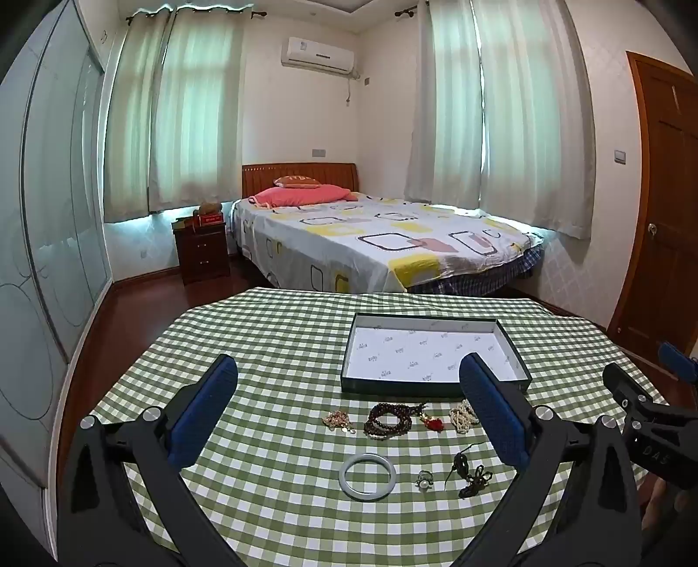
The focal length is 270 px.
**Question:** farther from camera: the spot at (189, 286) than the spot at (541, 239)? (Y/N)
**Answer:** Y.

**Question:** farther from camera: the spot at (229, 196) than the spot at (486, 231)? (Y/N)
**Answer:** Y.

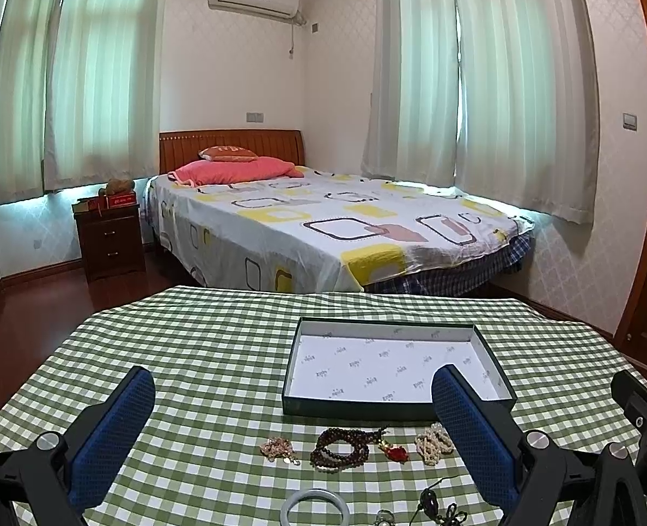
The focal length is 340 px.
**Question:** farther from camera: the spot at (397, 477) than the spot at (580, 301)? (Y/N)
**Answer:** N.

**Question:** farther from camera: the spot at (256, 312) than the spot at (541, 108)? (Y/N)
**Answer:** N.

